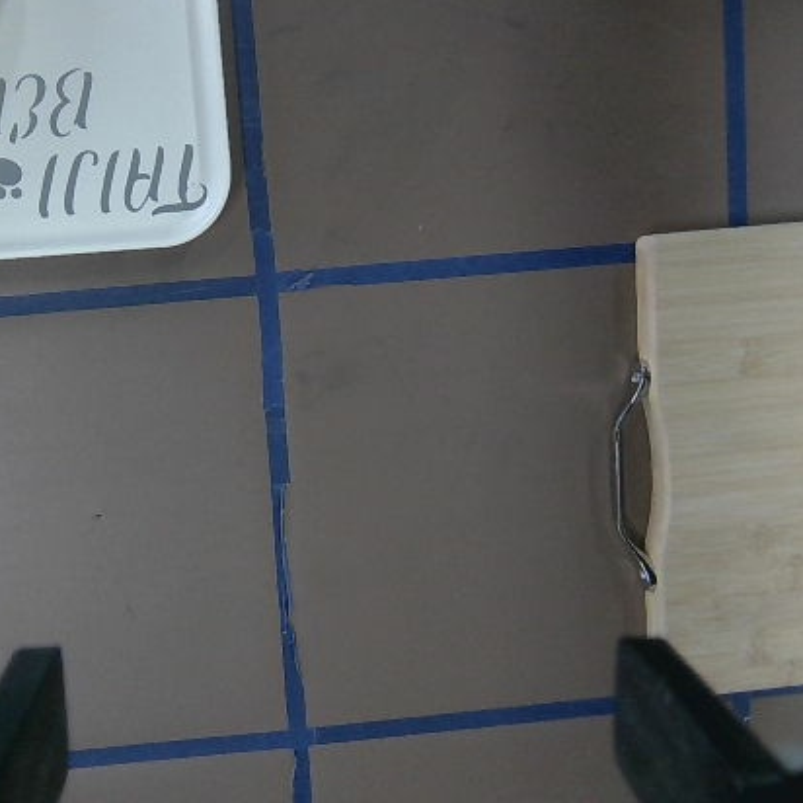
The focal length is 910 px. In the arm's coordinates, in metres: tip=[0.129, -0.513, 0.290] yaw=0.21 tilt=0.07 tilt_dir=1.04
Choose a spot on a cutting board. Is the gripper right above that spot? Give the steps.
Cutting board: at (763, 320)
Going straight down, the gripper lands at: (267, 415)
Offset right in the image ≈ 0.244 m
Offset up in the image ≈ 0.042 m
Image right, in the arm's axes = (cos(yaw), sin(yaw)) = (cos(0.21), sin(0.21)) = (0.978, 0.208)
Image up, in the arm's axes = (-sin(yaw), cos(yaw)) = (-0.208, 0.978)
Move = offset right × image right + offset up × image up = 0.244 × (0.978, 0.208) + 0.042 × (-0.208, 0.978) = (0.230, 0.092) m
Goal = tip + move = (0.129, -0.513) + (0.230, 0.092) = (0.359, -0.421) m
Length of the move = √(0.230² + 0.092²) = 0.248 m
Lined up (within 0.02 m)? 0.248 ≥ 0.02, so no
